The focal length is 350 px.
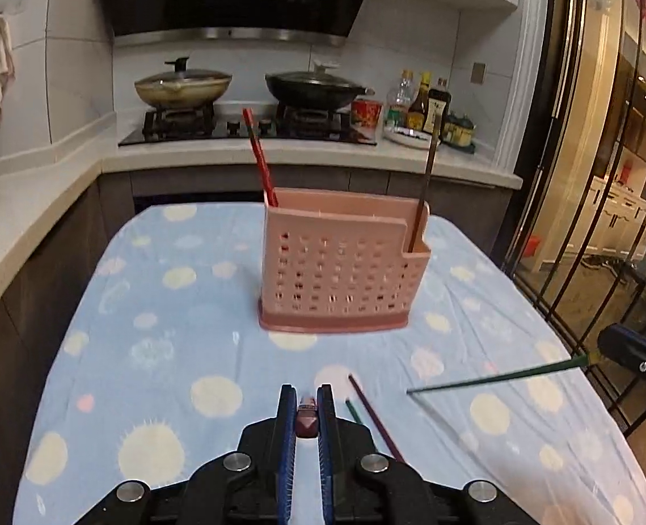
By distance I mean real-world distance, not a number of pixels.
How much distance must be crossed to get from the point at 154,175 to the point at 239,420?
736 mm

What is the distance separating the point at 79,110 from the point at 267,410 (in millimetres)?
1068

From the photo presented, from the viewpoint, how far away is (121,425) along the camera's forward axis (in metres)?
0.25

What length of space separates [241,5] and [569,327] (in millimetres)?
1590

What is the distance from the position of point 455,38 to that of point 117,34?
1419 millimetres

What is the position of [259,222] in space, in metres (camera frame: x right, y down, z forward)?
(-0.109, -0.070, 0.594)

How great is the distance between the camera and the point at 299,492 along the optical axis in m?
0.23

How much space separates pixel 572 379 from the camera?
1.246 ft

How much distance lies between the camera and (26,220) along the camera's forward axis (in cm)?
43.0

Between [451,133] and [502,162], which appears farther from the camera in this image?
[451,133]

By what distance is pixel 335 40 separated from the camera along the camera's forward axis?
1.19 m

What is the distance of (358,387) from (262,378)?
97 mm

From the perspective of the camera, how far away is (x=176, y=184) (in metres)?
0.84

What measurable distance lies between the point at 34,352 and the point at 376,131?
1263 mm

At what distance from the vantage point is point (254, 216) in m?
0.60

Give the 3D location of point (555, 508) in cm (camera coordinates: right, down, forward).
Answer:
(23.5, 22.9, 22.0)

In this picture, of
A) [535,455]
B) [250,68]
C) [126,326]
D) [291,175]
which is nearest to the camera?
[535,455]

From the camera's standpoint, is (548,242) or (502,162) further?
(548,242)

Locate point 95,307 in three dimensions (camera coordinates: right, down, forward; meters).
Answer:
(-0.284, 0.049, 0.368)

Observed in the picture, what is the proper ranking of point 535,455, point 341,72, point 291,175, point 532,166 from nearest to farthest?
point 535,455 → point 291,175 → point 532,166 → point 341,72

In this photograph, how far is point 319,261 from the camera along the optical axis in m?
0.35

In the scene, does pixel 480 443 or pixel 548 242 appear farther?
pixel 548 242

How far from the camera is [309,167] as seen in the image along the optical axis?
91.4 centimetres
